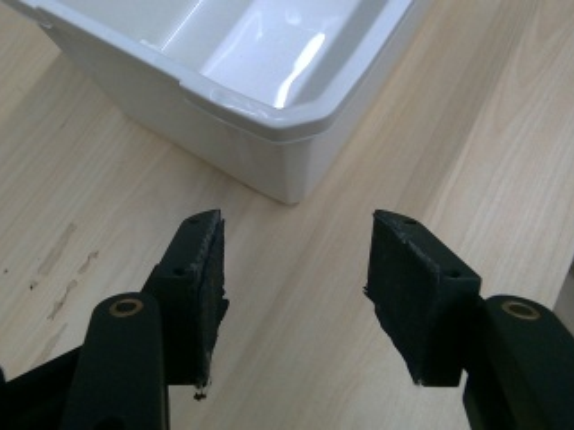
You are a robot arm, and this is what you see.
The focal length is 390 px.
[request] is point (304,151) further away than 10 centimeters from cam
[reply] yes
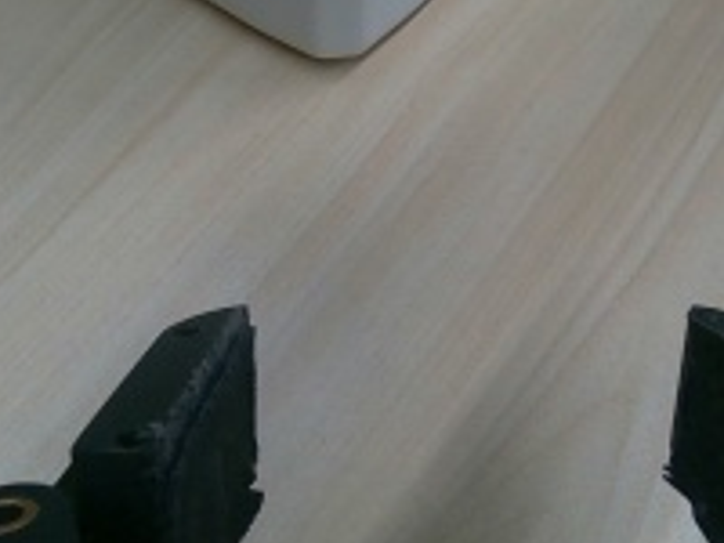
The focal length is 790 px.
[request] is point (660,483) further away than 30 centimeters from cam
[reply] no
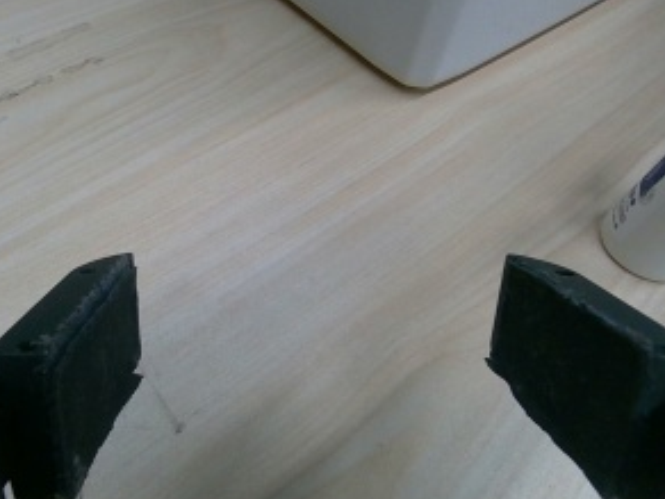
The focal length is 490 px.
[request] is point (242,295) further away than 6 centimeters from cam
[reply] yes
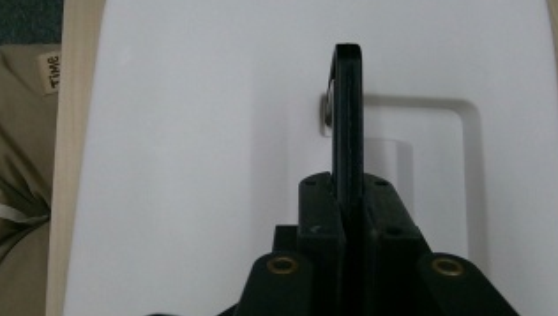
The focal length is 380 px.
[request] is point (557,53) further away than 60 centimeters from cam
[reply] no
